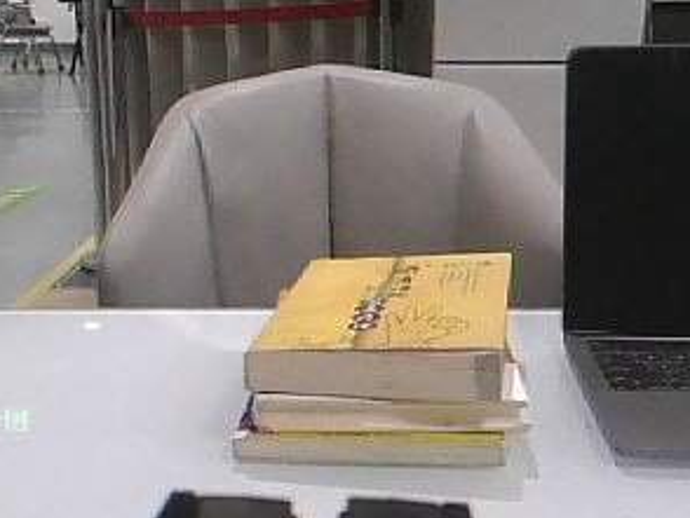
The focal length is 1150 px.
Between the spot at (x=461, y=153) and the spot at (x=64, y=317), the one more in the foreground is the spot at (x=64, y=317).
The camera's distance to the spot at (x=555, y=385) comes out to 763 millimeters.
Subtracting the depth of the spot at (x=50, y=366) from that of the spot at (x=402, y=235) gives 389 millimeters.
The camera sees the spot at (x=395, y=385) at a depth of 639 millimeters.
From where the picture was taken, the spot at (x=564, y=277) is about 838 millimeters away.
